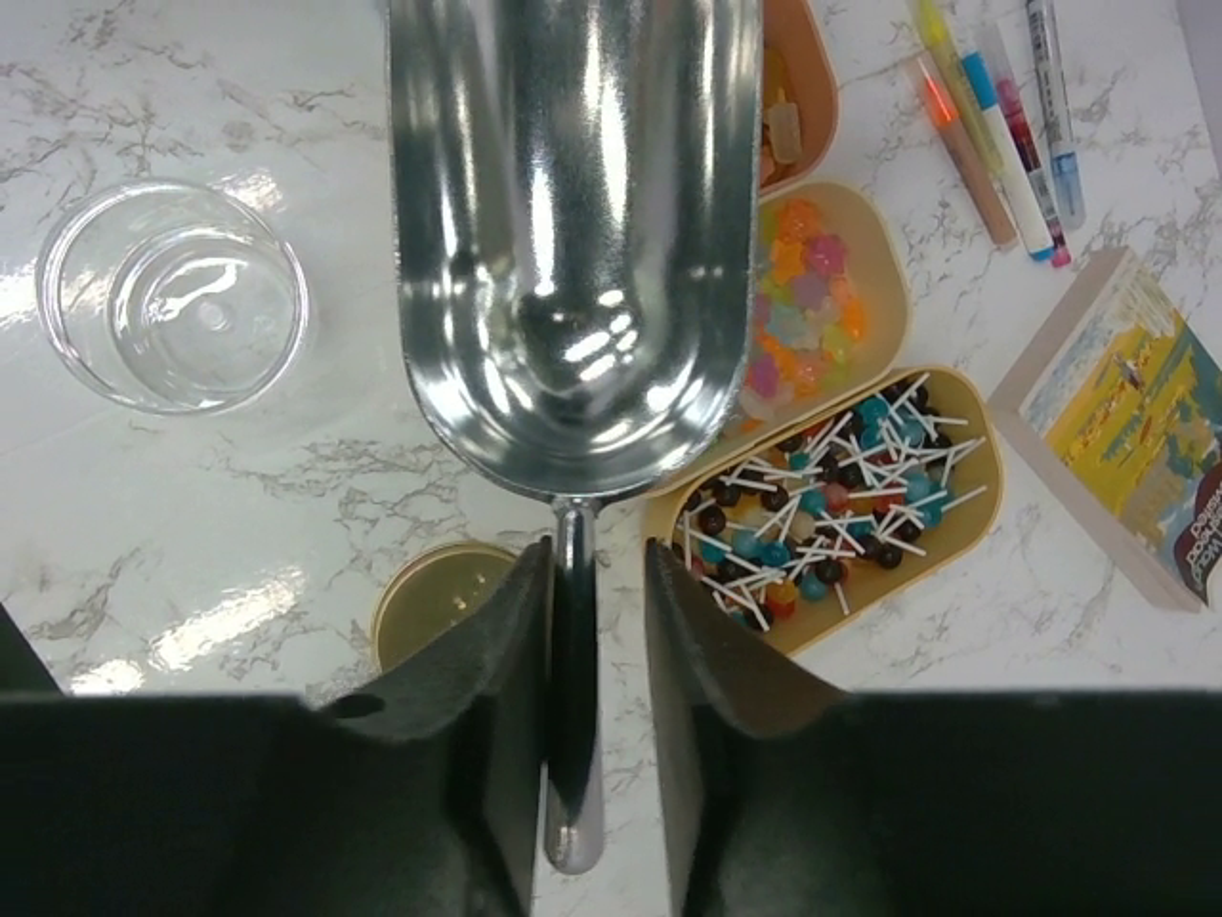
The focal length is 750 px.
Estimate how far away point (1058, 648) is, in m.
0.468
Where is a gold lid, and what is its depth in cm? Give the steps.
Location: (447, 581)
Endpoints: (373, 635), (500, 546)
Size in pixels = sqrt((500 - 373)^2 + (635 - 546)^2) = 155 px
Real size: about 6.8 cm
Depth = focal length * real size / size in pixels = 750 * 6.8 / 155 = 32.9 cm
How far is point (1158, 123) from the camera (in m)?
0.459
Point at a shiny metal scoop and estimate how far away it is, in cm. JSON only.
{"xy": [579, 134], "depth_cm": 11.8}
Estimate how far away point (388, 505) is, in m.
0.339
